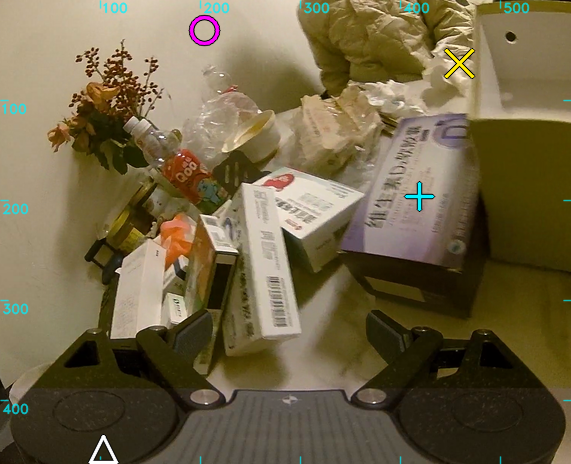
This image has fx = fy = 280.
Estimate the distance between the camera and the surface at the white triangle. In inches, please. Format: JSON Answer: {"result_in": 1.3}
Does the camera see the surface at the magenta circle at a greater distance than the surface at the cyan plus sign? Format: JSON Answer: {"result": true}
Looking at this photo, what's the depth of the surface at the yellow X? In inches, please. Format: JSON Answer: {"result_in": 11.3}
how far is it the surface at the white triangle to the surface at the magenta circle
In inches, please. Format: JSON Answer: {"result_in": 34.1}
